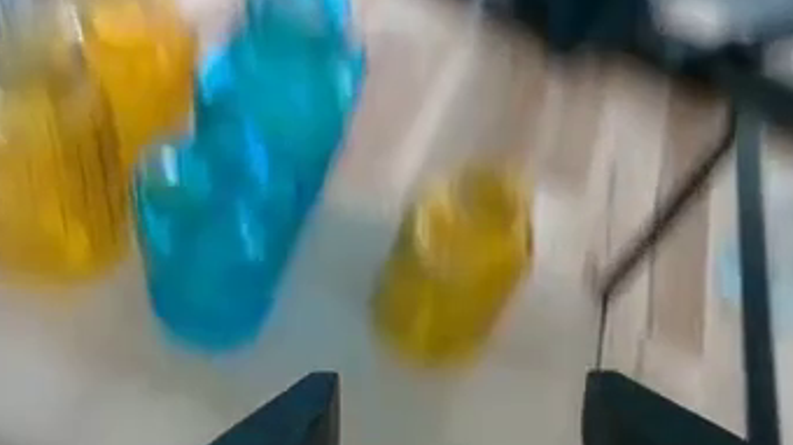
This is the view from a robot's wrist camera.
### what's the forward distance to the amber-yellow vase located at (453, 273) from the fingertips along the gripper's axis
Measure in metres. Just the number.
0.216

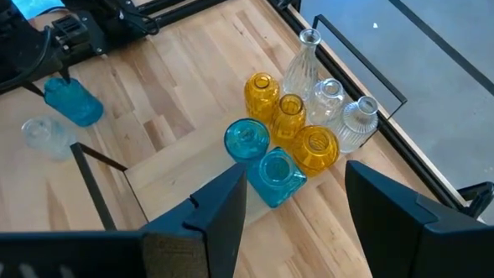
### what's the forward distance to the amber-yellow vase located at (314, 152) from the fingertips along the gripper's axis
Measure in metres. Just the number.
0.259

